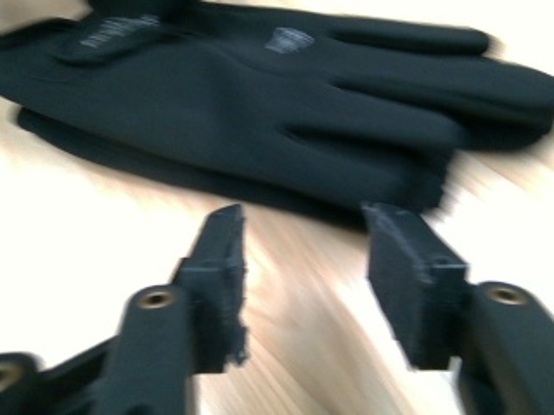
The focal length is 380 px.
Measured point to point, point (11, 187) and the glove at (272, 95) are 11.6 cm apart.
From the lens, the glove at (272, 95) is about 14.8 cm away.
In terms of distance to the camera, between point (78, 350) and point (11, 187) the larger belongs to point (11, 187).
Along the camera's viewing axis, point (70, 329) is 12.5 cm out.
Point (82, 180) lies at roughly 15.7 cm from the camera.
From the lens, point (535, 59) is about 17.8 cm away.
Relative to the camera, point (416, 149) sits at a depth of 12.9 cm.
Between point (535, 59) and point (70, 329), the distance is 22.8 cm.
